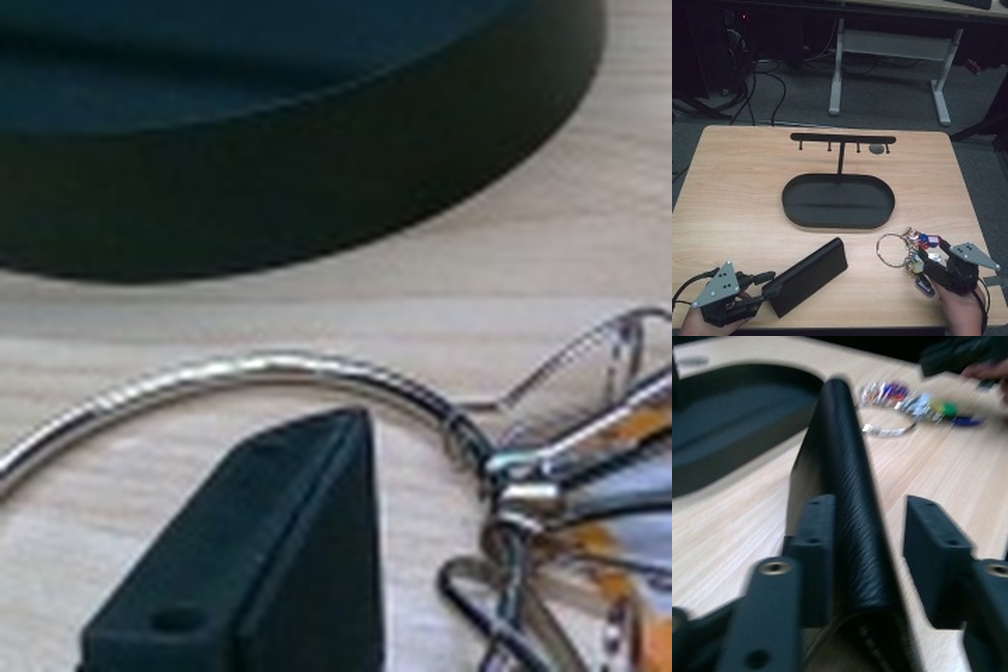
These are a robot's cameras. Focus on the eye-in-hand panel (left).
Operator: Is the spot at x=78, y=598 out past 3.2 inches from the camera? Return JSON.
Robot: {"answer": true}
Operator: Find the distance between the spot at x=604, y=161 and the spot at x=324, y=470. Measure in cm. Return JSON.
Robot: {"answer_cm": 15.6}
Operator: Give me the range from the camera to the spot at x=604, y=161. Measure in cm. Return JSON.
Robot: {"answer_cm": 23.2}
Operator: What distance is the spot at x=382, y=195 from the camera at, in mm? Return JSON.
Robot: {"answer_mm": 221}
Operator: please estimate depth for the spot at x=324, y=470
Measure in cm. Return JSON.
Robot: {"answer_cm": 9.0}
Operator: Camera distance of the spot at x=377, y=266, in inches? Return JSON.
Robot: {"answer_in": 8.7}
